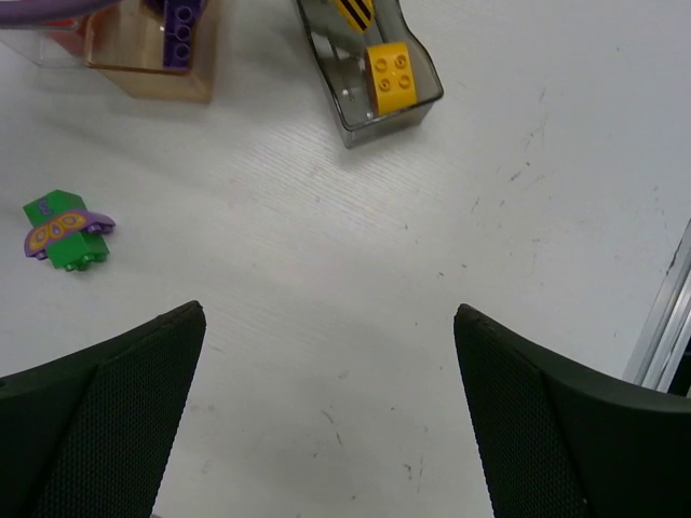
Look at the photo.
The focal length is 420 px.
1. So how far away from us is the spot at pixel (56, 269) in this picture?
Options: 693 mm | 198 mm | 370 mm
370 mm
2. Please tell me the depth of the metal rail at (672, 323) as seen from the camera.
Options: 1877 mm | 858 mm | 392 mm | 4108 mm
392 mm
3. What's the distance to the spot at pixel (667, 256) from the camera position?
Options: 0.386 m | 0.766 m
0.386 m
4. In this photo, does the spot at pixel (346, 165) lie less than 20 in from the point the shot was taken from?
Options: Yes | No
Yes
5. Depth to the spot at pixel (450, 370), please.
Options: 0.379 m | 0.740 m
0.379 m
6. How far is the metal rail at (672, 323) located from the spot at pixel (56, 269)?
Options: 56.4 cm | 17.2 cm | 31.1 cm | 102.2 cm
56.4 cm
